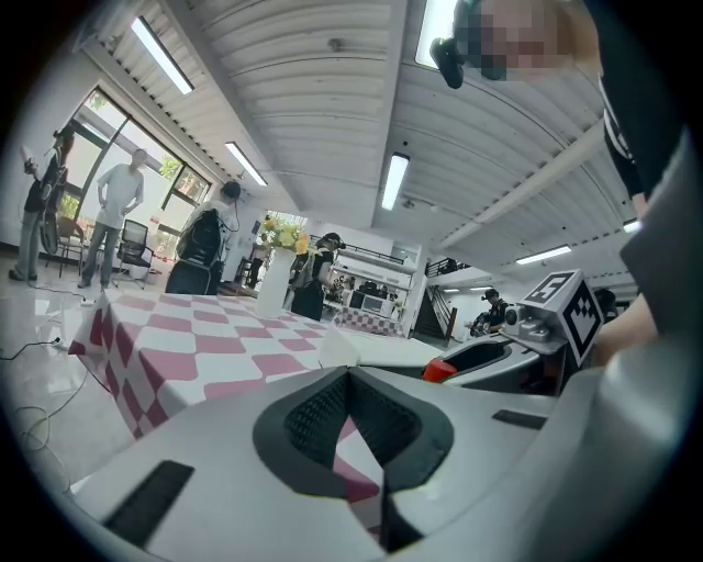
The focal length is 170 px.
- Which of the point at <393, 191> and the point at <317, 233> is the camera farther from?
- the point at <317, 233>
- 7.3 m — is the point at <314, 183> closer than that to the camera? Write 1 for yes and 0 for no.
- 1
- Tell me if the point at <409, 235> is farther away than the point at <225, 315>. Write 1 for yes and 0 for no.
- 1
